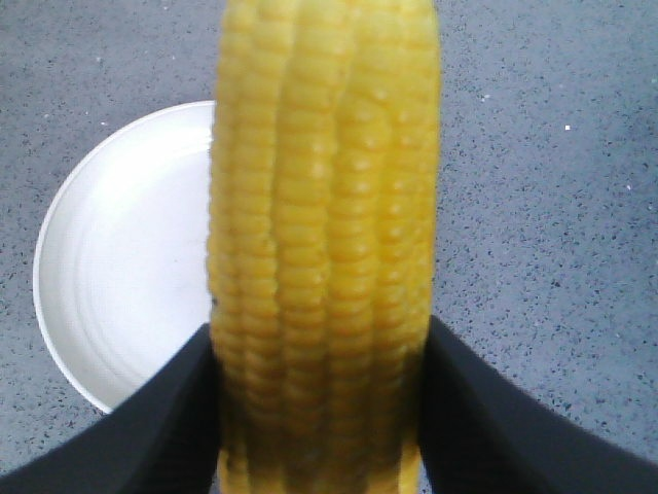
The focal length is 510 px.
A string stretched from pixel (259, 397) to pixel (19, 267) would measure 29.2 cm.
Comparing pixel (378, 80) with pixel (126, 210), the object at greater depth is pixel (126, 210).
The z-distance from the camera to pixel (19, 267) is 31.6 cm.
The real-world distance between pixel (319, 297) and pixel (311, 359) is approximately 1.2 cm.
